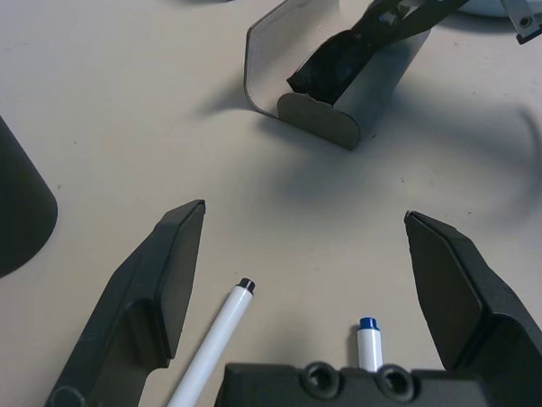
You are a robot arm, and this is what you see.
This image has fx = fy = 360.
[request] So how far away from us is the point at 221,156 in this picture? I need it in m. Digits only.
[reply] 0.230
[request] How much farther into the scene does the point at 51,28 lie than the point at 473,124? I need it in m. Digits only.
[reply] 0.069
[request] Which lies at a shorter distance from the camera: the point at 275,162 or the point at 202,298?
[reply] point at 202,298
